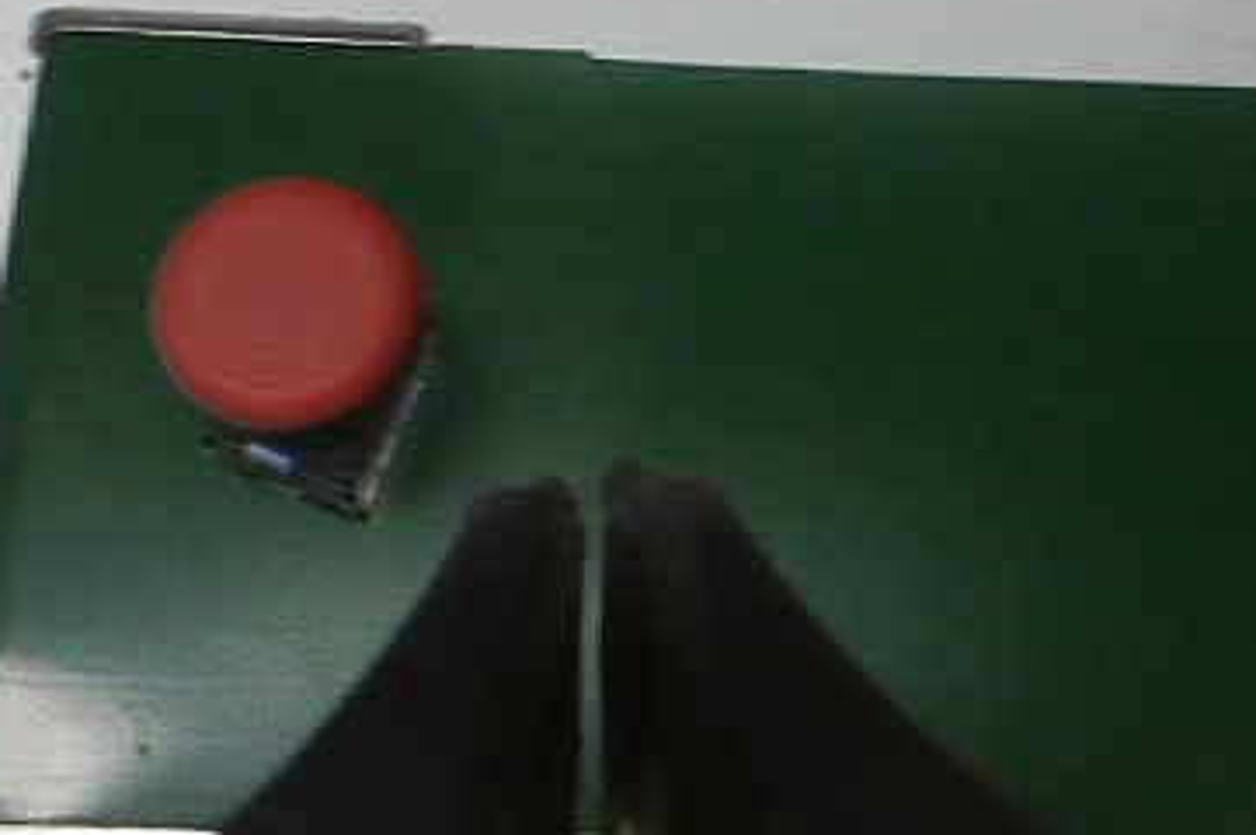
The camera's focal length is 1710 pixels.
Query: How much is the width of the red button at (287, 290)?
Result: 1.5 in.
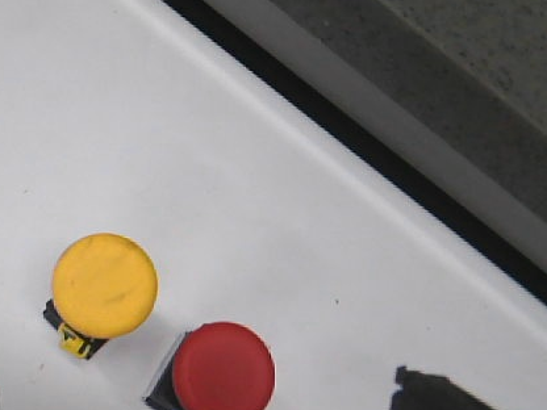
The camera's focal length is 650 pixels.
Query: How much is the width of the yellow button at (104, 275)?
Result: 1.5 in.
